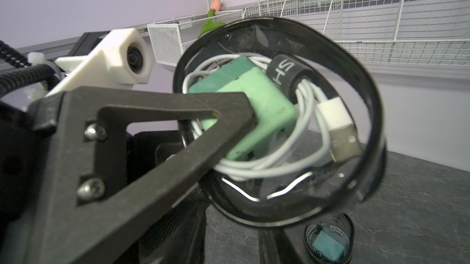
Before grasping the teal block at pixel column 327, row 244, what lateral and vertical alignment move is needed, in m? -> 0.168 m right, 0.254 m down
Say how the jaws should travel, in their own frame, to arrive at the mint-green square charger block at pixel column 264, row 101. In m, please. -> 0.015 m right, 0.052 m up, 0.014 m forward
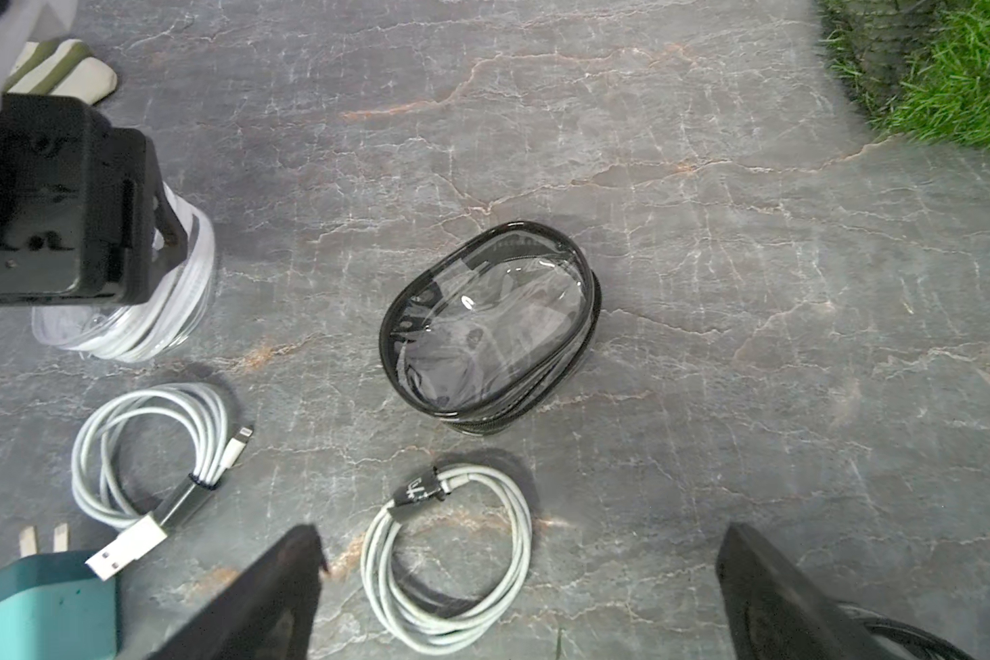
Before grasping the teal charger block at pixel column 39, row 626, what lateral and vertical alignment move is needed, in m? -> 0.188 m left, 0.099 m down
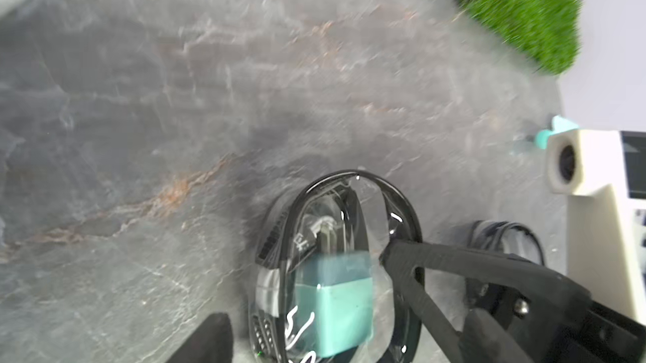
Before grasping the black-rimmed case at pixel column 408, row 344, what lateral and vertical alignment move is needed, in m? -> 0.033 m right, 0.069 m down
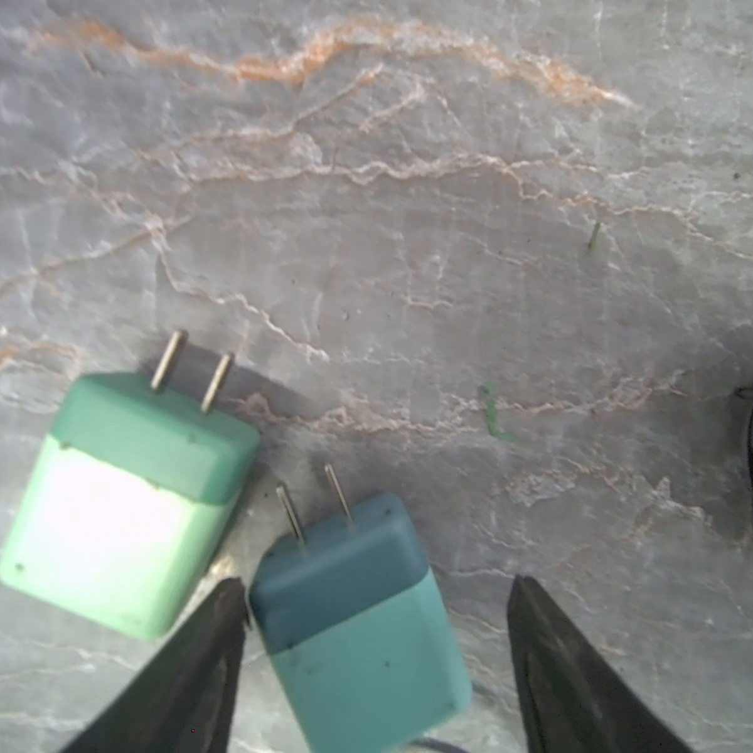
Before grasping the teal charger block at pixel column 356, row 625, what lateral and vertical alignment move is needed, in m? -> 0.004 m left, 0.002 m down
